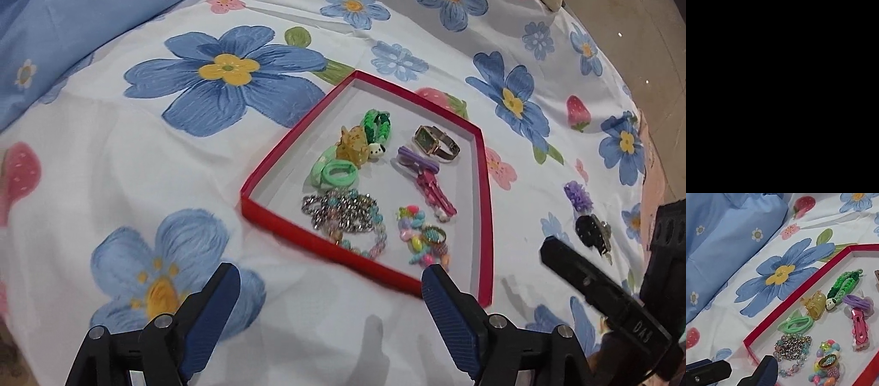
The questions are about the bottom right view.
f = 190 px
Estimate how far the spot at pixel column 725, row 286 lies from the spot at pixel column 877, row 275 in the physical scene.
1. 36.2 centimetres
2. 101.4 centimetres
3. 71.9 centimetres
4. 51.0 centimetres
4.
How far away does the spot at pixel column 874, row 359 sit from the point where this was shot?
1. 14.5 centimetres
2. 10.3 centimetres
1.
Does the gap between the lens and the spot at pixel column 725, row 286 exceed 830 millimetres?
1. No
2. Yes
1.
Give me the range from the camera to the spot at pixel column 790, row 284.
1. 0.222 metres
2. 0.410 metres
2.
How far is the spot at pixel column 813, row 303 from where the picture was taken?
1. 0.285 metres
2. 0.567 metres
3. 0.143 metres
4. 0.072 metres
1.
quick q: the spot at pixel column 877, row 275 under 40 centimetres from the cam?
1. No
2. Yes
2.
